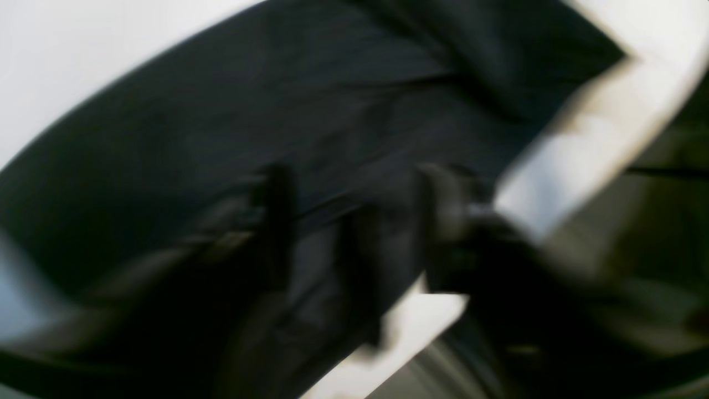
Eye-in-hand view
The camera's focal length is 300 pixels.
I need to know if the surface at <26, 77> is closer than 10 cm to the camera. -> no
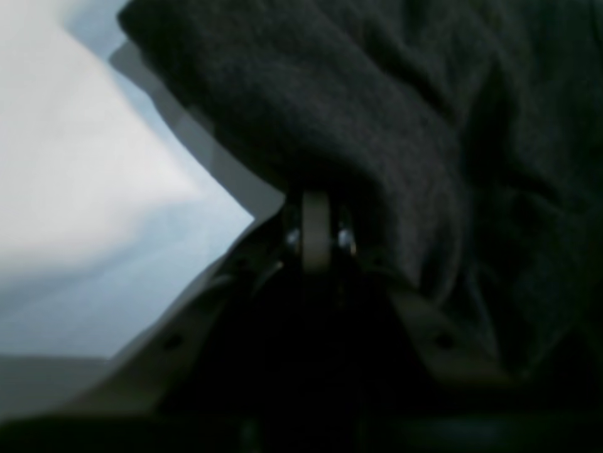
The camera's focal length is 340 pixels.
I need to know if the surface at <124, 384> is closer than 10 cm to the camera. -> yes
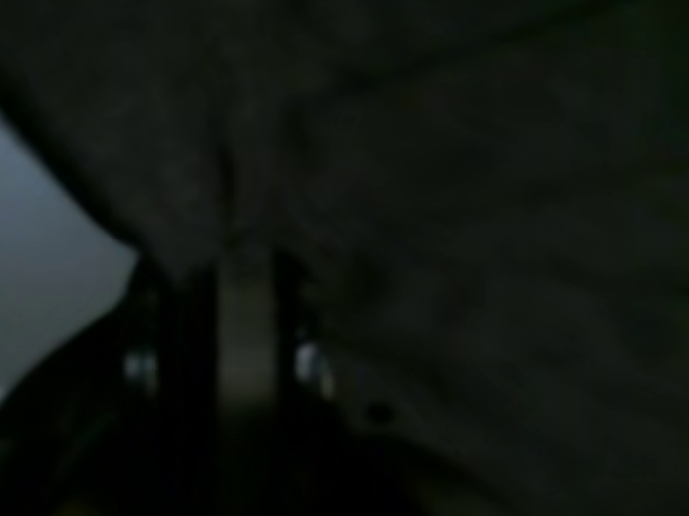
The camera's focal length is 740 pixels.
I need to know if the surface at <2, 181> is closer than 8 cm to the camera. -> no
